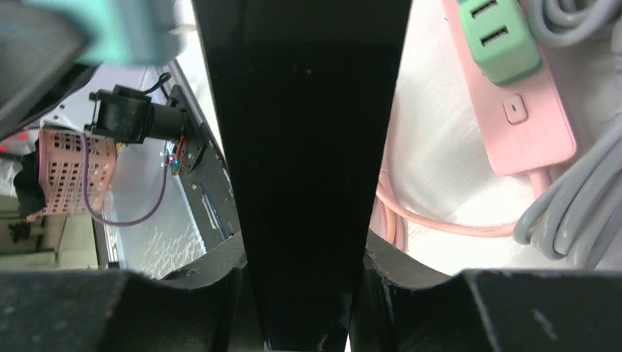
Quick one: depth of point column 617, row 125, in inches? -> Around 6.1 inches.
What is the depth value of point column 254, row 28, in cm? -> Approximately 4.8 centimeters.
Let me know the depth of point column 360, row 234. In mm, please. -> Its depth is about 77 millimeters.
